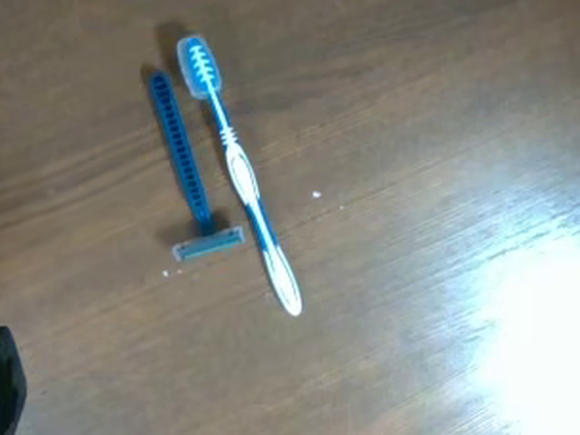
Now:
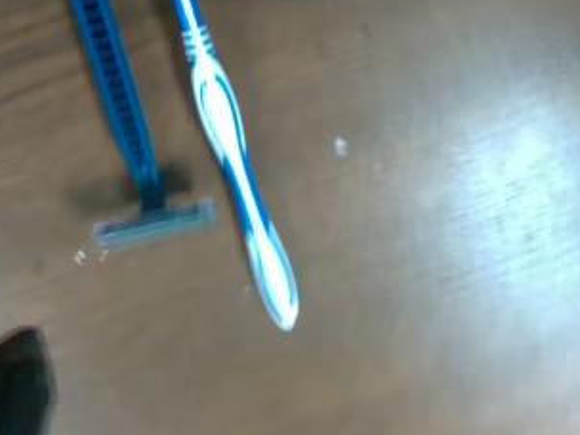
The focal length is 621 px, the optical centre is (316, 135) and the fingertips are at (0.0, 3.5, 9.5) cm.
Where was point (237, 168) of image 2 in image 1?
[255, 208]
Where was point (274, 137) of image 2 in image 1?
[275, 192]
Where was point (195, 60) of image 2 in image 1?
[227, 146]
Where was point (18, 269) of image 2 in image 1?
[129, 283]
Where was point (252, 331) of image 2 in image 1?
[273, 321]
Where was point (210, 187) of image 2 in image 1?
[240, 221]
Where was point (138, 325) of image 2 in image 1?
[201, 319]
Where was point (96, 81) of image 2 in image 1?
[174, 163]
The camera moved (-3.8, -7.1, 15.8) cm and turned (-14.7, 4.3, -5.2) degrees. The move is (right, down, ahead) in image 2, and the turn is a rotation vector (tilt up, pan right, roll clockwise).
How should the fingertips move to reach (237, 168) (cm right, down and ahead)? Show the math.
Same point in image 1: (255, 208)
Lens distortion: small
With the camera's turn undone = (255, 208) rotated by (14.7, -4.3, 5.2) degrees = (208, 40)
Shift in y = 40 - 168 = -128 px
Pixels from centre = 40 - 135 = -95 px
Depth = (focal length * move down - pixels from centre * move ahead) / shift = (621 * (-7.1) - (-95) * 15.8) / (-128) = (-4409.1 - (-1501)) / (-128) = -2908.1 / (-128) = 22.7 cm
Right of the camera = (x - centre x) * depth / focal length = (237 - 316) * 22.7 / 621 = -2.9 cm
Down from the camera = (y - centre y) * depth / focal length = (168 - 135) * 22.7 / 621 = 1.2 cm
Offset = (right, down, depth) - fingertips = (-2.9, 1.2, 22.7) - (0.0, 3.5, 9.5) = (-2.9, -2.3, 13.2) cm
Between the fingers? no
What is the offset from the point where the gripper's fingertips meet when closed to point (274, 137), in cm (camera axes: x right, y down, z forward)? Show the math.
Same point in image 1: (275, 192)
Lens distortion: small
With the camera's turn undone = (275, 192) rotated by (14.7, -4.3, 5.2) degrees = (229, 25)
Shift in y = 25 - 137 = -112 px
Pixels from centre = 25 - 135 = -110 px
Depth = (focal length * move down - pixels from centre * move ahead) / shift = (621 * (-7.1) - (-110) * 15.8) / (-112) = (-4409.1 - (-1738)) / (-112) = -2671.1 / (-112) = 23.8 cm
Right of the camera = (x - centre x) * depth / focal length = (274 - 316) * 23.8 / 621 = -1.6 cm
Down from the camera = (y - centre y) * depth / focal length = (137 - 135) * 23.8 / 621 = 0.1 cm
Offset = (right, down, depth) - fingertips = (-1.6, 0.1, 23.8) - (0.0, 3.5, 9.5) = (-1.6, -3.4, 14.3) cm
Between the fingers? no
